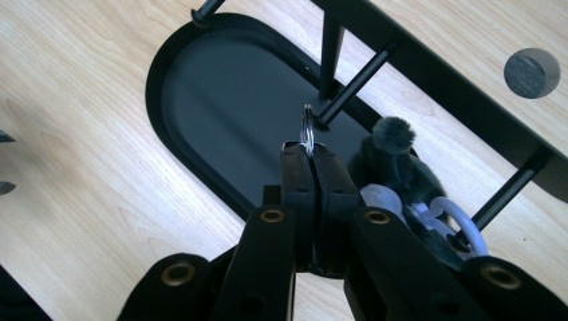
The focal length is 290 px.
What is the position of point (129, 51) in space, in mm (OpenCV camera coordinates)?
(-171, -121, 321)

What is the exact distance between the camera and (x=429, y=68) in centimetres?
10.3

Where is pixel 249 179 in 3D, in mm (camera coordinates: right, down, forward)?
(-34, 20, 298)

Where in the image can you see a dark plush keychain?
(395,166)

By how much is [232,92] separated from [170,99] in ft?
0.223

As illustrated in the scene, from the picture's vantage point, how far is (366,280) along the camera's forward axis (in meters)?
0.068

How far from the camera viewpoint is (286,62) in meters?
0.299

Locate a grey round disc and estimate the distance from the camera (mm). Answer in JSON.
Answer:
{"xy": [532, 72], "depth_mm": 280}

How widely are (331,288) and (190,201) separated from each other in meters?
0.167

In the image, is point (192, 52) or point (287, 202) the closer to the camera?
point (287, 202)

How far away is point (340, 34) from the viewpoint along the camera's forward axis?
16.0 cm

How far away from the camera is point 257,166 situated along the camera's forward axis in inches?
11.71

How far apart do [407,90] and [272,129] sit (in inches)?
5.55

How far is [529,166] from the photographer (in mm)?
104

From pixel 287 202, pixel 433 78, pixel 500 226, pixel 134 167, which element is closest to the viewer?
pixel 287 202

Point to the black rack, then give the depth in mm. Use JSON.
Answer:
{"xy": [436, 74], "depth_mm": 103}

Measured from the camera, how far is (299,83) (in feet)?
0.976

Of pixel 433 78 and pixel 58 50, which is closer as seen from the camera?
pixel 433 78

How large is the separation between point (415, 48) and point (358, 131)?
0.192 metres

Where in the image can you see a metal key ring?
(307,131)

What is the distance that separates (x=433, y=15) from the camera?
29.1 centimetres
